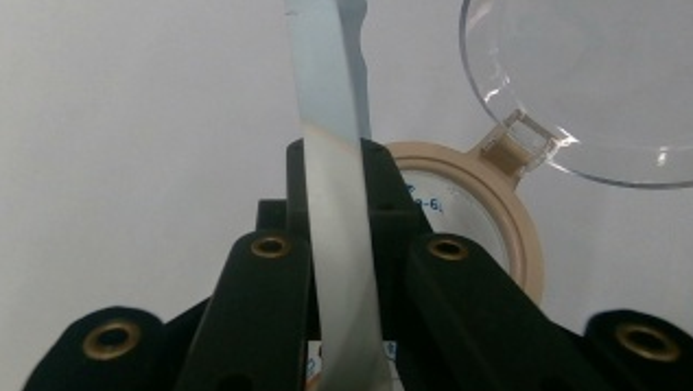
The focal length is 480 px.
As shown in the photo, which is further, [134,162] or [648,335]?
[134,162]

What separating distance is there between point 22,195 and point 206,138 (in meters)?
0.102

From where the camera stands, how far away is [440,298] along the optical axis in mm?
69

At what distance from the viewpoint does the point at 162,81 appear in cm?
26.5

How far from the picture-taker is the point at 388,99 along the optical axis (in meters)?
0.277

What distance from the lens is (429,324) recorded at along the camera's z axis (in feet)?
0.233

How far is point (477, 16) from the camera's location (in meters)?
0.132

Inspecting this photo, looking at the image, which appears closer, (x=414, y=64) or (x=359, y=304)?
(x=359, y=304)

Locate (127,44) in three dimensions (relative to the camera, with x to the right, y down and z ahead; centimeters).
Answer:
(-13.0, -9.0, 27.0)

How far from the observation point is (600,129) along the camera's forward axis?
0.145 metres

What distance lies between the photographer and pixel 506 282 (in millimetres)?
73

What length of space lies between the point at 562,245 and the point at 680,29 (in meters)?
0.163

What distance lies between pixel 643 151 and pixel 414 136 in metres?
0.143

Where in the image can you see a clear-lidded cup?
[482, 221]

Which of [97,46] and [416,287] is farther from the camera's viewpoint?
[97,46]

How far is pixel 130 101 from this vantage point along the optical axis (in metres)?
0.260

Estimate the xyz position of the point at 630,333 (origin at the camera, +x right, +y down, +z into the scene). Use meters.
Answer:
(0.038, 0.018, 0.067)

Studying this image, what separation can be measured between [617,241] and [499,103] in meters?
0.162
